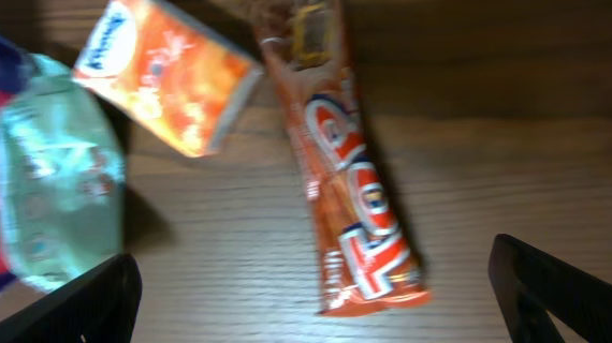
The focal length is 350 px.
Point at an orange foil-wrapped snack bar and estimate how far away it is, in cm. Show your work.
Pixel: (158, 63)
Endpoints: (94, 29), (235, 115)
Size in the image = sqrt((235 - 94)**2 + (115 - 29)**2) = 165 px
Physical size ~ 7.6 cm
Depth = focal length * physical size / size in the image = 350 * 7.6 / 165 = 16.1 cm
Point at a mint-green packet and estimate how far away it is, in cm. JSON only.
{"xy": [60, 167], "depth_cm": 15.8}
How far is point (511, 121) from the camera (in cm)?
16.4
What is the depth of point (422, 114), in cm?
16.9
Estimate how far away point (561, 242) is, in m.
0.16
